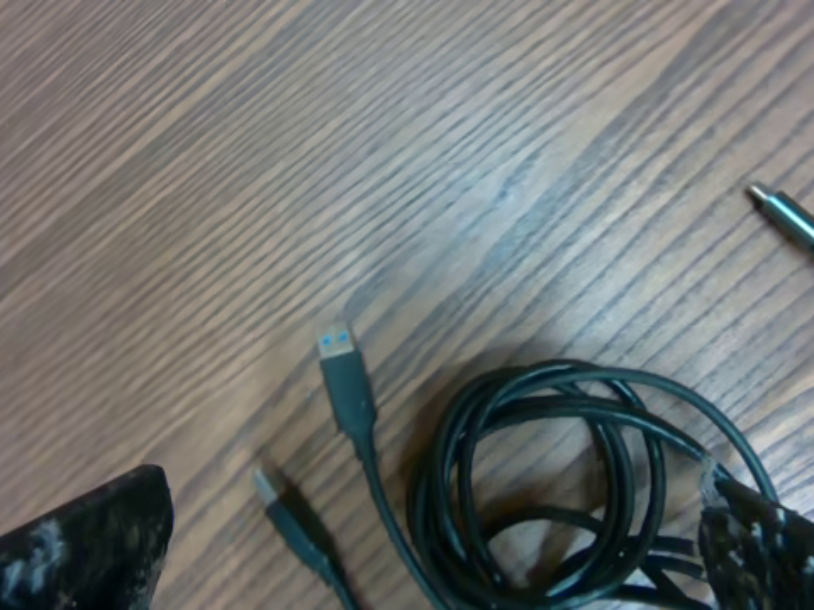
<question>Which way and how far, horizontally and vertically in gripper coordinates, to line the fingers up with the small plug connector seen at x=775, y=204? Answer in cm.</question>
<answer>Right 11.2 centimeters; up 2.2 centimeters</answer>
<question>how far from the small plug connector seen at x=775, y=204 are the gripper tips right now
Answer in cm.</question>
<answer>Approx. 15.9 centimeters</answer>
